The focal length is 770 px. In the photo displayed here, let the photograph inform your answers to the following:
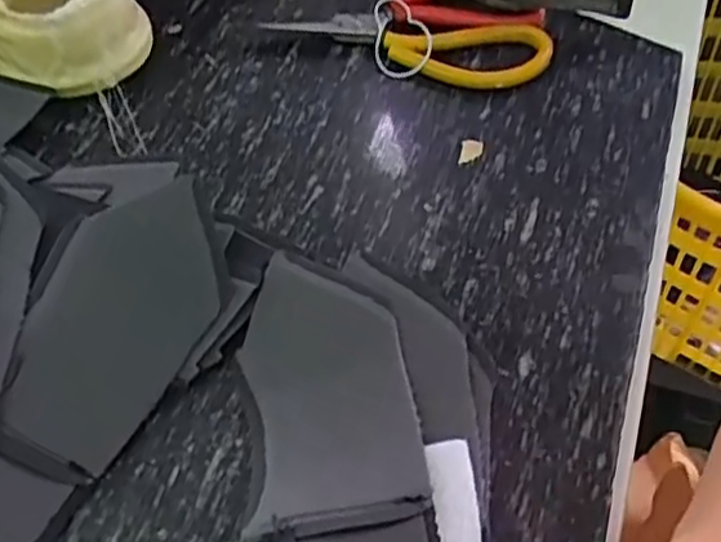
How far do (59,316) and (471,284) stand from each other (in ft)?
0.62

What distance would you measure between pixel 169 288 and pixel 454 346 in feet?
0.43

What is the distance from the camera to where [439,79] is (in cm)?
46.6

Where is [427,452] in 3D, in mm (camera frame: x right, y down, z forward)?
(27, 74, 311)

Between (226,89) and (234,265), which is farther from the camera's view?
(226,89)

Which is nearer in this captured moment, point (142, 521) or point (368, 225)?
point (142, 521)

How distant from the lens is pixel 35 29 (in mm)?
428

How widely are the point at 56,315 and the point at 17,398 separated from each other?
3.8cm

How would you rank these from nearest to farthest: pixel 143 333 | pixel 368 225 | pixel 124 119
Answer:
pixel 143 333 < pixel 368 225 < pixel 124 119

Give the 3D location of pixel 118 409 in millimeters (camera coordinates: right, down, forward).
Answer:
(-103, 59, 330)

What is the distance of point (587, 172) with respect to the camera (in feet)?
1.40

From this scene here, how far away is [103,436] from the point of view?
324 millimetres

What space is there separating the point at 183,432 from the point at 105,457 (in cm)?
3.3

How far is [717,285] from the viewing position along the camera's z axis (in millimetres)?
778

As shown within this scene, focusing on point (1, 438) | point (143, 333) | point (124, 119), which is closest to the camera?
point (1, 438)

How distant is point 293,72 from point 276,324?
0.603 ft

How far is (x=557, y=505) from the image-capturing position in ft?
1.03

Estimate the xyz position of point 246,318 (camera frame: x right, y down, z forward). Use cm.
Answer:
(-5.2, 2.2, 35.6)

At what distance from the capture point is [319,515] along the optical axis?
0.936ft

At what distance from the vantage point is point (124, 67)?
1.491ft

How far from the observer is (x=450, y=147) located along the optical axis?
1.437ft

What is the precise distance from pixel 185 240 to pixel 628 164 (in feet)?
0.80

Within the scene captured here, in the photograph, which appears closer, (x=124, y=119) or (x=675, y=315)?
(x=124, y=119)
